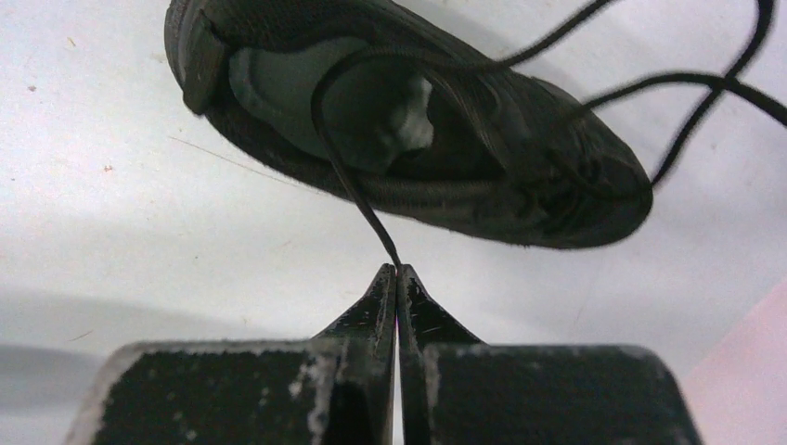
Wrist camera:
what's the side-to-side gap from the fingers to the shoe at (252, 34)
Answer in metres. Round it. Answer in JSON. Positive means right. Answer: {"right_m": -0.04}
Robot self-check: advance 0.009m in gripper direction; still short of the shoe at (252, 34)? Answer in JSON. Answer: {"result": true}
